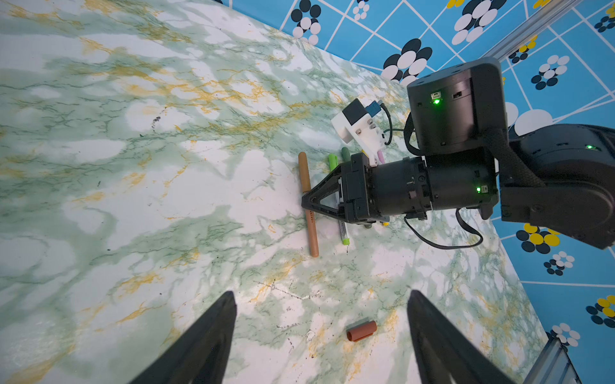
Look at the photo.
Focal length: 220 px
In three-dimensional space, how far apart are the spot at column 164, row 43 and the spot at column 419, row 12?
549 millimetres

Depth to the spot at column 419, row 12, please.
523 millimetres

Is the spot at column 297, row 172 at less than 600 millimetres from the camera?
yep

